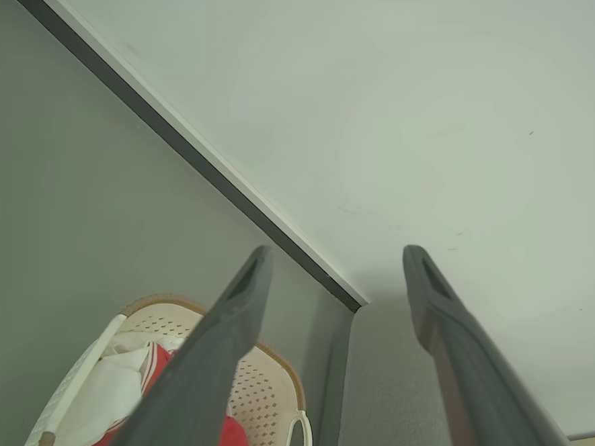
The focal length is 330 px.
**Question:** Of point (513, 200) and point (503, 286), which lies nearer to the camera?
**Answer:** point (513, 200)

**Question:** I want to know how far point (370, 142) is from the camera. Answer in mm. Digits only.
**Answer:** 607

**Question:** Estimate the camera's range to point (530, 309). Answer in mm. Digits only.
**Answer:** 767

**Question:** Can you tell if point (548, 121) is more than 870 mm away from the camera?
**Answer:** No.

**Question:** Where along the depth axis is point (491, 252), counting from the camera? Answer in mm. Digits only.
**Answer:** 692

**Question:** Estimate the distance from the camera to point (142, 191). Answer in mm. Digits only.
**Answer:** 631

